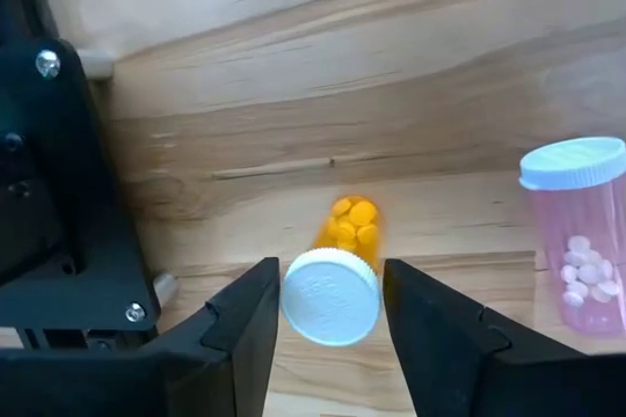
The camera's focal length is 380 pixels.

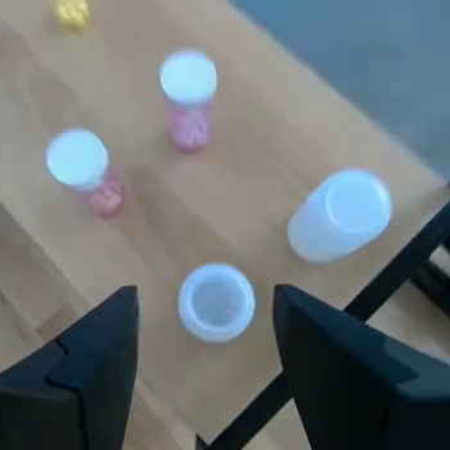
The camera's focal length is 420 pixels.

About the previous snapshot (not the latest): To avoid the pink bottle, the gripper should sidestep left.
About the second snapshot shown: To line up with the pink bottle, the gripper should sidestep left.
